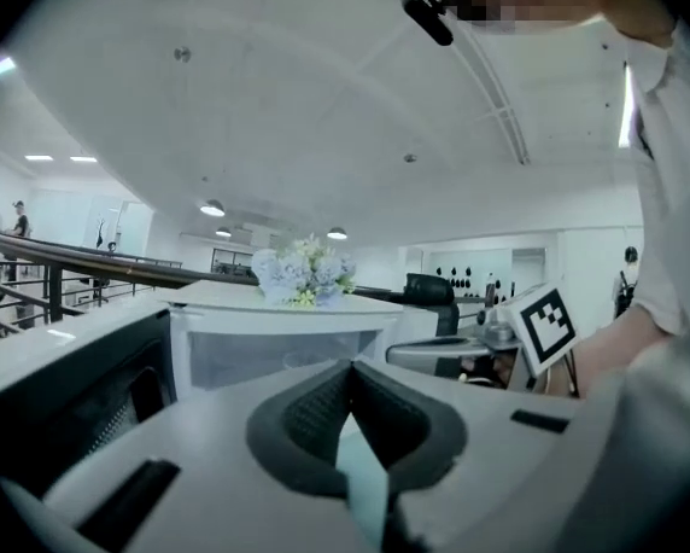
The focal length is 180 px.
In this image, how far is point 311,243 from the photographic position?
25.5cm

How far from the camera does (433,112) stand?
79.14 inches

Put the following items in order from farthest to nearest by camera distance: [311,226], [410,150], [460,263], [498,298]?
[311,226] > [460,263] > [498,298] > [410,150]

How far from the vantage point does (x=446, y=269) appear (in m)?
5.194

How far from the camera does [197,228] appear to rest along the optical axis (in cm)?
510.0

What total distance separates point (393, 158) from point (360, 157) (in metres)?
0.676

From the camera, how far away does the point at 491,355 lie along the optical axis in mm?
133

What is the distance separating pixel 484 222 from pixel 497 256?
201.7 centimetres

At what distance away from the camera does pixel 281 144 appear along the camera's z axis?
2.884 meters

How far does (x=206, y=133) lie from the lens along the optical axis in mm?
2240

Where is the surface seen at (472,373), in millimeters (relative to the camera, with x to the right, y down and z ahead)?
(122, 96, 142)

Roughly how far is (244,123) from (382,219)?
374.3 centimetres

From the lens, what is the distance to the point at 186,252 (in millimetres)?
4954

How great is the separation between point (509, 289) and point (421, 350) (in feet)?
18.605

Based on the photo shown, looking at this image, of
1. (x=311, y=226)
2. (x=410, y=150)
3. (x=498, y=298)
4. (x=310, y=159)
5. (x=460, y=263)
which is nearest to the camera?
(x=410, y=150)

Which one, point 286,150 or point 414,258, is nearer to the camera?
point 286,150

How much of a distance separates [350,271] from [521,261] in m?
6.248

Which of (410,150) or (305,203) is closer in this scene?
(410,150)

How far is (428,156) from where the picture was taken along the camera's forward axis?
289.6 centimetres

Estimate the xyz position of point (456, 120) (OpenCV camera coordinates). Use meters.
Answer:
(1.744, -2.476, 2.016)

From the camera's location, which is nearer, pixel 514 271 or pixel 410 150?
pixel 410 150

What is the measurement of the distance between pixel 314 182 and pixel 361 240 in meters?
2.244

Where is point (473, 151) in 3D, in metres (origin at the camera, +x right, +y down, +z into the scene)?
(2.383, -2.332, 2.512)
